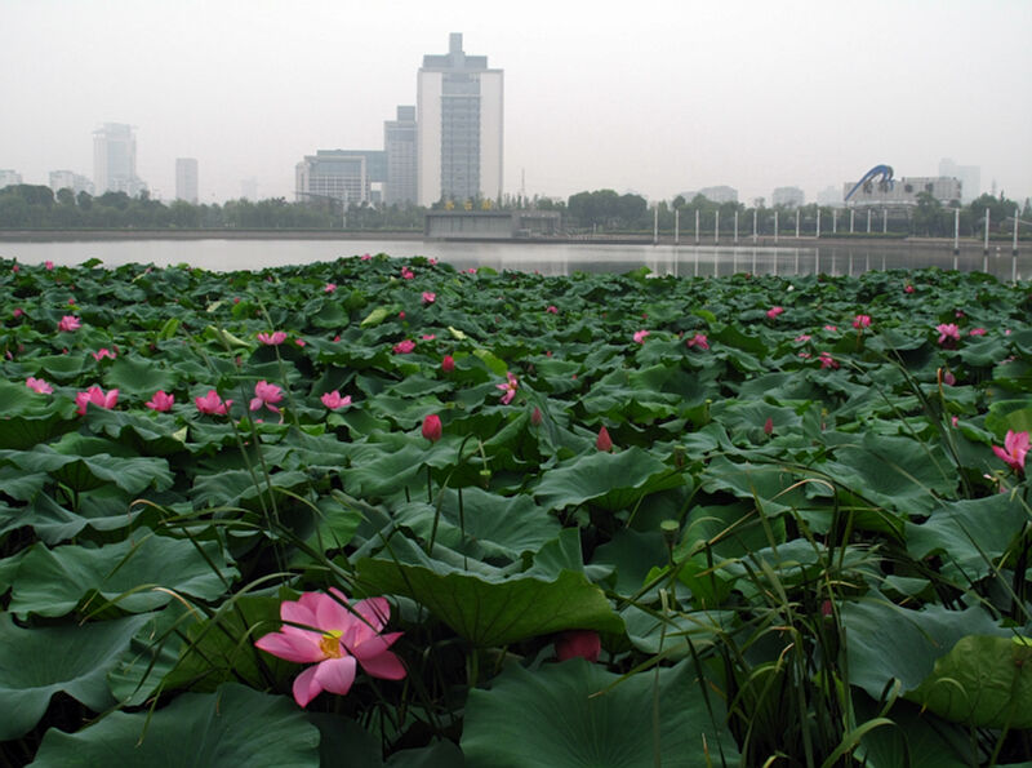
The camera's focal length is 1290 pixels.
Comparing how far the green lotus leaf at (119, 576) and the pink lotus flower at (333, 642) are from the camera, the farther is the green lotus leaf.
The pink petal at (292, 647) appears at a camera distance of 6 ft.
